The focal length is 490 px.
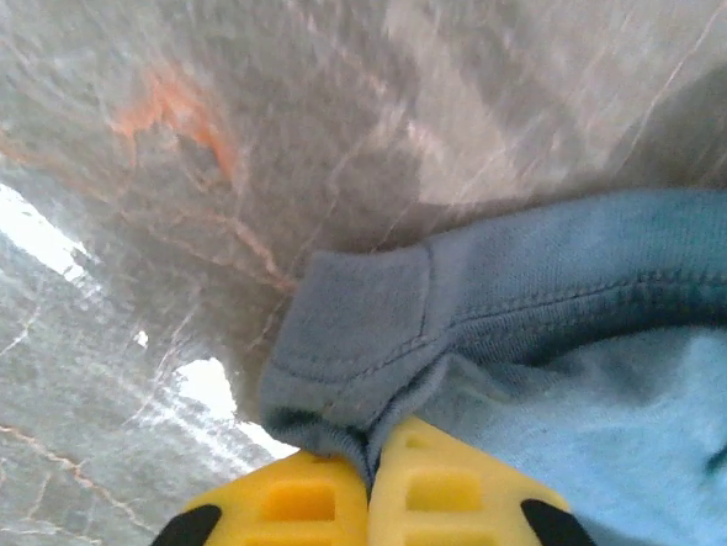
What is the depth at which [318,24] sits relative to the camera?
0.217 ft

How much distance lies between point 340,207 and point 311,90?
1.8cm

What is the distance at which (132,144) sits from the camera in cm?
6.9

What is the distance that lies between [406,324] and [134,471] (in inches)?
2.42

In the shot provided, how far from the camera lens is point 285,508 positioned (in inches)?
2.86

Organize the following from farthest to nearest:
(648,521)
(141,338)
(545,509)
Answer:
1. (648,521)
2. (141,338)
3. (545,509)

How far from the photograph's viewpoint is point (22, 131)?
66 mm

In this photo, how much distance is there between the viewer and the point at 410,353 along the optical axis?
82 mm

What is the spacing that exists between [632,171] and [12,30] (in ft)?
0.314

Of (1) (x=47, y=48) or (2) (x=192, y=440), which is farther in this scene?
(2) (x=192, y=440)

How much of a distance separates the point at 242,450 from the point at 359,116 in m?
0.068

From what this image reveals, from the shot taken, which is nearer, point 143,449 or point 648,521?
point 143,449

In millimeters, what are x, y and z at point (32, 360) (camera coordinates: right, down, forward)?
(-56, 15, 81)

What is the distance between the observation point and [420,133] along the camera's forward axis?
7.5 centimetres

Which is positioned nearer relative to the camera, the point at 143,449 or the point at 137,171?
the point at 137,171

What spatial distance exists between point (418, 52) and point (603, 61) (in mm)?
30

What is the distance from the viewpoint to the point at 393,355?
0.081 meters

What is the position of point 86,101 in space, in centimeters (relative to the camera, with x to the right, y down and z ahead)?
(-3.8, -2.4, 6.6)

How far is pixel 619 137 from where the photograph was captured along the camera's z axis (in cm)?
8.1

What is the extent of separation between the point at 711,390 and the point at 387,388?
65 millimetres

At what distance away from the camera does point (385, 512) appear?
0.062 meters

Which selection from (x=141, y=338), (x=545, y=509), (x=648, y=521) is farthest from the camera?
(x=648, y=521)

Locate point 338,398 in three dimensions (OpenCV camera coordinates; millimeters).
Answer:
(-4, 21, 81)
